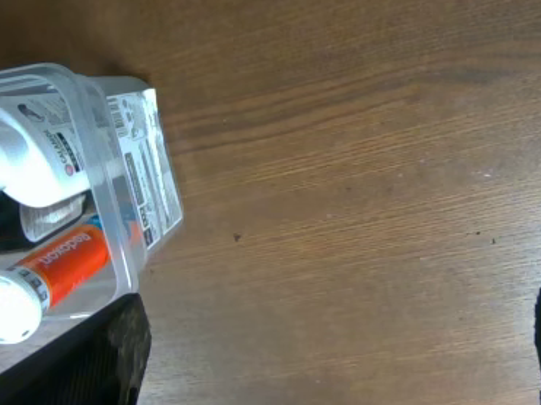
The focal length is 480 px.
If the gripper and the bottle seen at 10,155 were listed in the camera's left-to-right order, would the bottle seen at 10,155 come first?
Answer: yes
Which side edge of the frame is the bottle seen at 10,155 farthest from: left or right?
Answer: right
